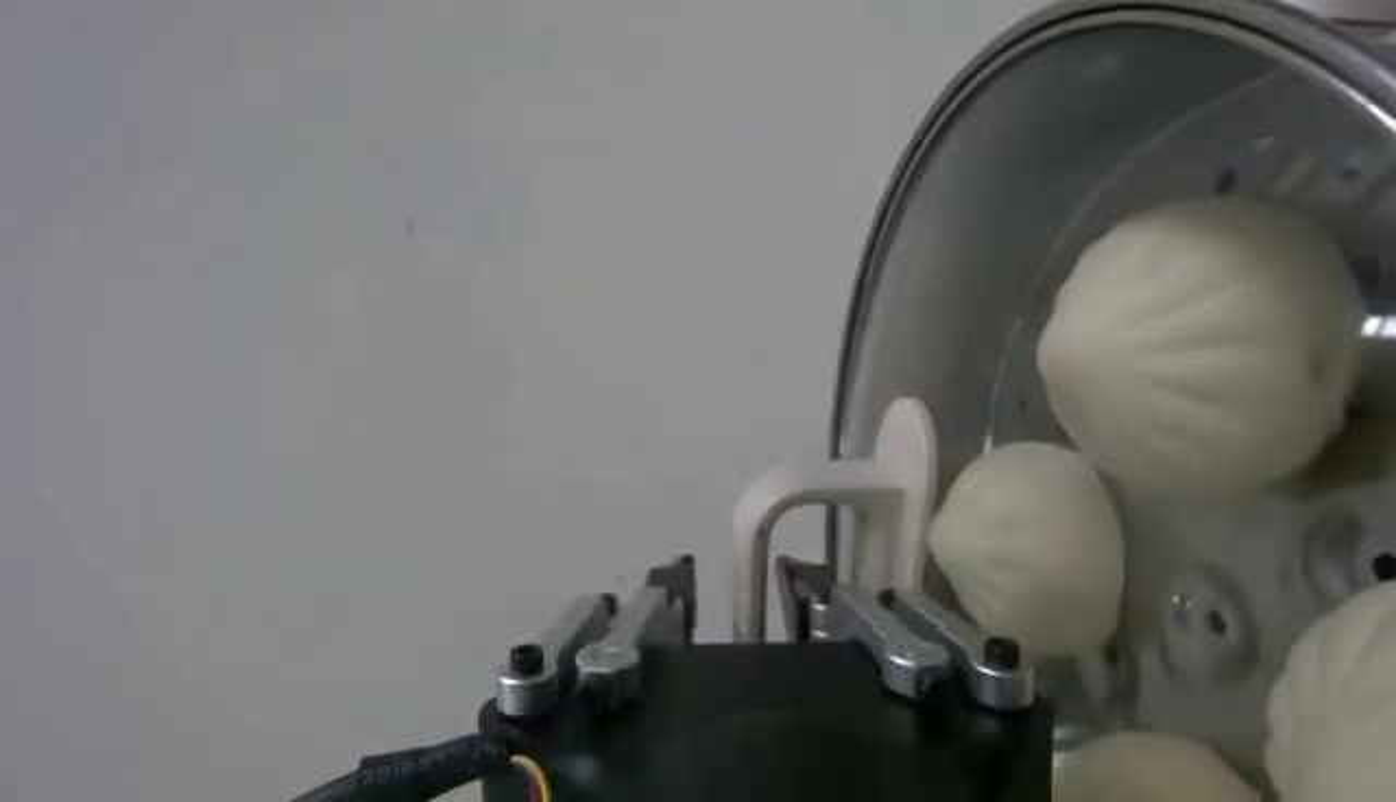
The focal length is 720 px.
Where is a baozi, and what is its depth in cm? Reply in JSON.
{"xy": [1200, 343], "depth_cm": 15.6}
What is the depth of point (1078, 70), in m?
0.20
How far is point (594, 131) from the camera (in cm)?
43.1
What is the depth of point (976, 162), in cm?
25.7
